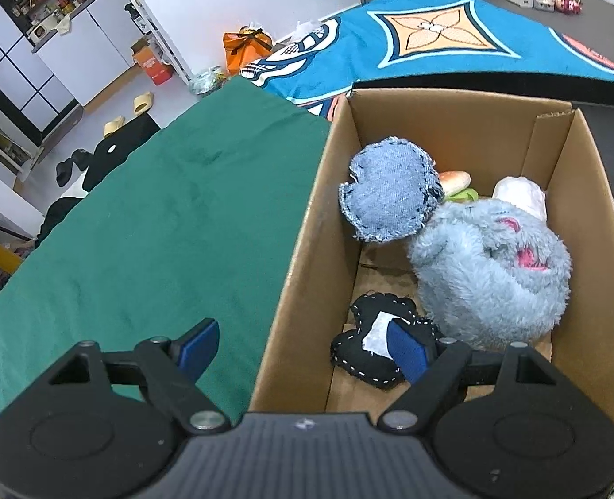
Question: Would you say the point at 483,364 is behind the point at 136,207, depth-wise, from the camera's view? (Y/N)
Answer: N.

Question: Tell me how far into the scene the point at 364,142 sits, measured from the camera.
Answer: 207 millimeters.

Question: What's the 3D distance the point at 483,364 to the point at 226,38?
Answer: 1278 millimeters.

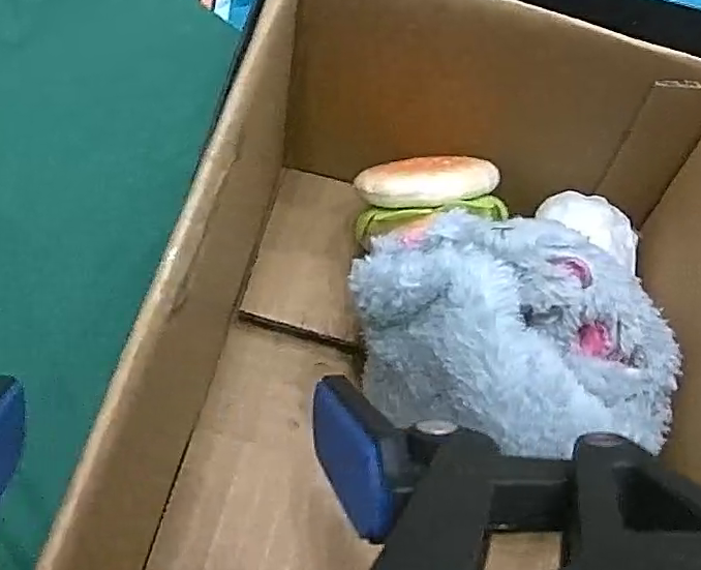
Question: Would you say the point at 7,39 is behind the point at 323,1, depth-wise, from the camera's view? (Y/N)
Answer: Y.

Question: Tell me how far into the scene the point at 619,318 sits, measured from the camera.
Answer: 199 millimeters.

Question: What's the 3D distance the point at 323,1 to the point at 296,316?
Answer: 98 millimeters.

